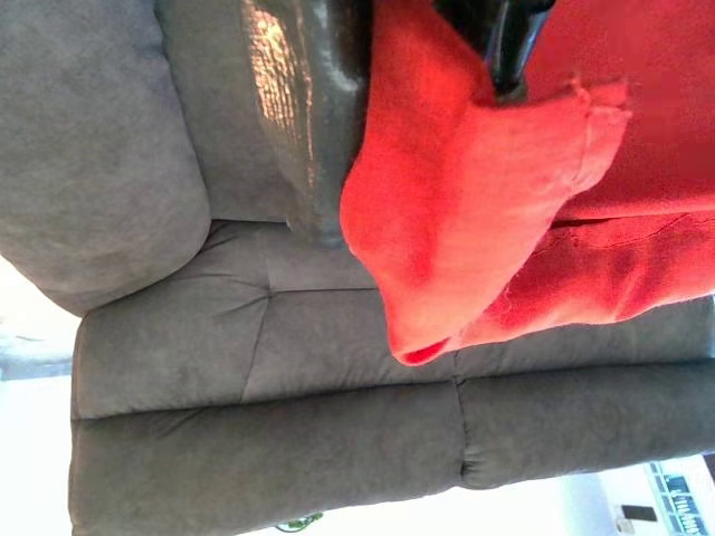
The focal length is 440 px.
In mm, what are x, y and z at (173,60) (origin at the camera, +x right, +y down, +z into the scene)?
(-205, -228, 481)

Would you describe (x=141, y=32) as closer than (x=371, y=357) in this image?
Yes

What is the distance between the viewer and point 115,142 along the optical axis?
468 mm

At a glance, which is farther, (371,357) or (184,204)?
(371,357)

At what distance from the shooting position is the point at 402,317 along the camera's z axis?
69 millimetres

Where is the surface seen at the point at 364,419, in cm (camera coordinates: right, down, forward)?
(1.0, 28.5, 82.7)

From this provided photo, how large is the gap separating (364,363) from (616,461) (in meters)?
0.590

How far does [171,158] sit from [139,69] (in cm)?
13.9

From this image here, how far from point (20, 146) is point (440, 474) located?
2.750 feet

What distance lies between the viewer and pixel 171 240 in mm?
689

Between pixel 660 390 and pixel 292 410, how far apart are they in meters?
0.803

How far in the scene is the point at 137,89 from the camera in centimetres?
44.2

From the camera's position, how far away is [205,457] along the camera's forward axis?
73.7cm

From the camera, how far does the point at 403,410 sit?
857mm

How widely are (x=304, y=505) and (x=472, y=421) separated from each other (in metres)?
0.363

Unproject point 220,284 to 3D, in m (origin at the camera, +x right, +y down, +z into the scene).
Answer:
(-0.250, 0.030, 0.792)

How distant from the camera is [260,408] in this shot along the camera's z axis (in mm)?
802

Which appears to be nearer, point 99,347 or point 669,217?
point 669,217

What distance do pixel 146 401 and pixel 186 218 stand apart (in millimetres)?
332

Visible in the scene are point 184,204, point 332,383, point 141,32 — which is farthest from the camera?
point 332,383

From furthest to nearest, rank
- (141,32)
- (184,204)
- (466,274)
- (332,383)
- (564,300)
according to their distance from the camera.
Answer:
(332,383) → (184,204) → (141,32) → (564,300) → (466,274)

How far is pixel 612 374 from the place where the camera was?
963 mm

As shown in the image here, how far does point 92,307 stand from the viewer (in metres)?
0.770
